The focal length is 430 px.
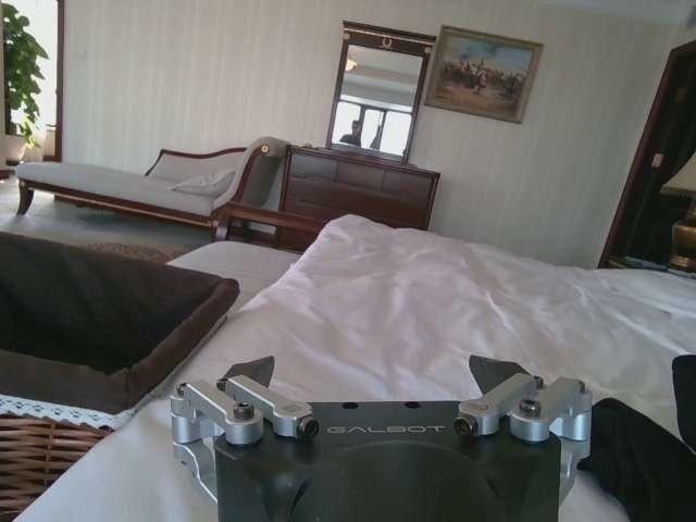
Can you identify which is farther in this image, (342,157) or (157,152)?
(157,152)

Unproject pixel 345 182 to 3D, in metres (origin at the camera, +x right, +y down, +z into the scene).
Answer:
(-0.035, -0.627, 3.207)

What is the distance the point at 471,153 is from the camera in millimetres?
3567

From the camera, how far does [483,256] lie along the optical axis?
4.907 ft

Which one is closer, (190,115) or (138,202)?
(138,202)

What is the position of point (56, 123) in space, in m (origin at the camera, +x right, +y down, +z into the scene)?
(-2.576, -1.251, 3.730)

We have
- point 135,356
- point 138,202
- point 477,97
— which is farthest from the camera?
point 477,97

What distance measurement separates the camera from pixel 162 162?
3.628m

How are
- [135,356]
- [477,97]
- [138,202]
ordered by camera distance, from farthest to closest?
[477,97]
[138,202]
[135,356]

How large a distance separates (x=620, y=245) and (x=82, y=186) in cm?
420.4

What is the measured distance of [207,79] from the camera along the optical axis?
3570 millimetres

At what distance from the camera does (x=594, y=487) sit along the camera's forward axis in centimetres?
40.7

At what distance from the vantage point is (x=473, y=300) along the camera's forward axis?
914mm

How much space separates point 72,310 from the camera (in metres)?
0.650

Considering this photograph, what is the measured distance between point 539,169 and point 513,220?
1.520 ft

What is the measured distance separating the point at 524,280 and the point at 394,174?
80.92 inches

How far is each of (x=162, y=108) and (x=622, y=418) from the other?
13.105ft

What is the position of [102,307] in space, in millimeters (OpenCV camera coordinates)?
(-375, 62, 648)

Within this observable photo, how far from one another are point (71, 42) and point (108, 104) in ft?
1.811

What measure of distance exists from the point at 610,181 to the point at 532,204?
64.5 centimetres

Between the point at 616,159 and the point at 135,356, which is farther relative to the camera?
the point at 616,159

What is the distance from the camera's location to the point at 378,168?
10.395ft

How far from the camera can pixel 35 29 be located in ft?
14.322
